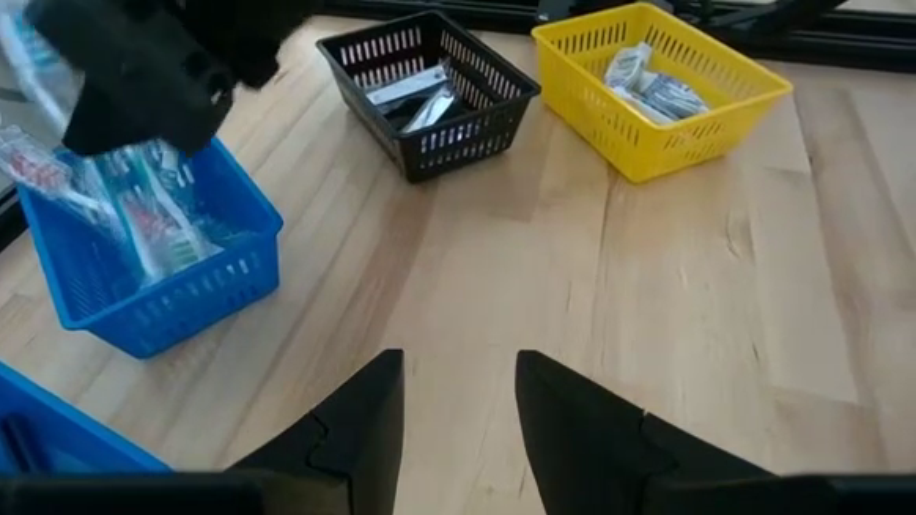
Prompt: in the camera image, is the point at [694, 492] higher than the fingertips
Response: No.

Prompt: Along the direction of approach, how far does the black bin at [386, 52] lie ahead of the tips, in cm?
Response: 38.3 cm.

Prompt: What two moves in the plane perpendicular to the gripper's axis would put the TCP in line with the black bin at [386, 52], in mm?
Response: 37 mm left, then 97 mm up.

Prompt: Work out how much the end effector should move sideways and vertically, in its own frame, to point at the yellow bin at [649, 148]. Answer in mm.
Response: 138 mm right, then 29 mm up.

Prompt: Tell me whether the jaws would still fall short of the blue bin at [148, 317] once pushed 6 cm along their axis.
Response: Yes.

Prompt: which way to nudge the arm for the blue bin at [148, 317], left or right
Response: Left.

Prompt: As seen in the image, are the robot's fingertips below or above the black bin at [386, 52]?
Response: Below.

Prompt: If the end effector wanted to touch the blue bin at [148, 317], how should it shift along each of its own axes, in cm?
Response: 14.7 cm left, then 4.6 cm down, then 14.0 cm forward.

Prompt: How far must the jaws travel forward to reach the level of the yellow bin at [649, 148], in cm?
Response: 24.1 cm.

